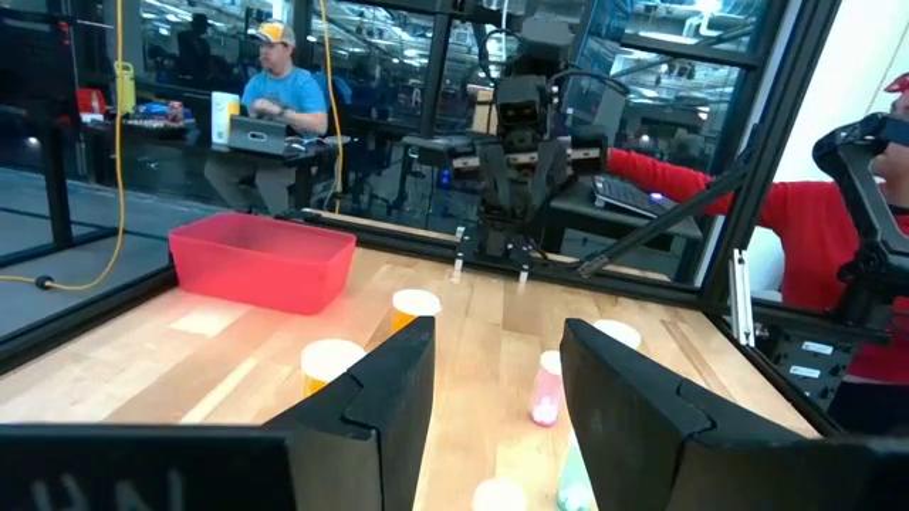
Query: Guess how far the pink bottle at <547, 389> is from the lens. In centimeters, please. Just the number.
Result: 39.5
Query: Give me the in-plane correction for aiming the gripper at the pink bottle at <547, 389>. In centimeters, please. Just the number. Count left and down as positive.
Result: (-6.5, 18.4)
